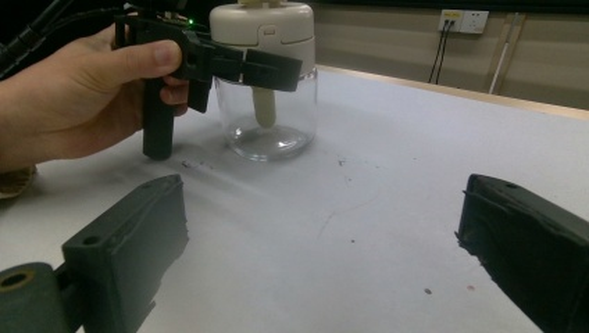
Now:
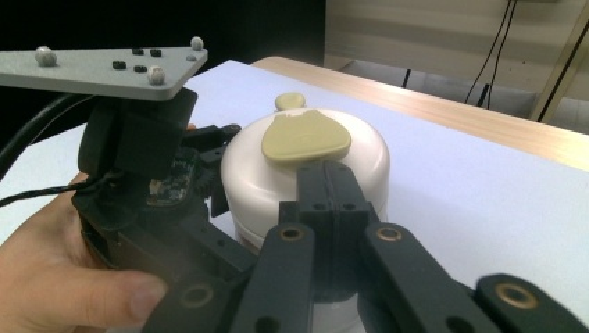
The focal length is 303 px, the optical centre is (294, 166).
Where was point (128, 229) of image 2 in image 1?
[152, 22]
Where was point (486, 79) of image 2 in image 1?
hidden
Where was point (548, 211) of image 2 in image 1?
[438, 113]
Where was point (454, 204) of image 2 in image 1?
[376, 111]
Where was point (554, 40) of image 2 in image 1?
[479, 69]
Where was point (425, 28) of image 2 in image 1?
[378, 58]
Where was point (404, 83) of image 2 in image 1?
hidden
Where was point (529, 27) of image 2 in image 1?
[459, 58]
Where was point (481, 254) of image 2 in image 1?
[390, 130]
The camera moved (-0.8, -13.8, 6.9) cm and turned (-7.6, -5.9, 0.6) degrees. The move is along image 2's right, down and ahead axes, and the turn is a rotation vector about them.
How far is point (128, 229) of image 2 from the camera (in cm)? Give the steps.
Same point in image 1: (152, 22)
Lens distortion: small
Without the rotation = (152, 22) rotated by (7.6, 5.9, -0.6) degrees = (178, -22)
Parallax in y = -22 - 229 = -251 px
Pixels from centre = -22 - 166 = -188 px
Depth = (focal length · move down - pixels from centre · move ahead) / parallax = (303 · (-13.8) - (-188) · 6.9) / (-251) = (-4181.4 - (-1297.2)) / (-251) = -2884.2 / (-251) = 11.5 cm
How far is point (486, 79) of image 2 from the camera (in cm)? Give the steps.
Same point in image 1: hidden, so can't triangulate
Depth ≈ 125.9 cm
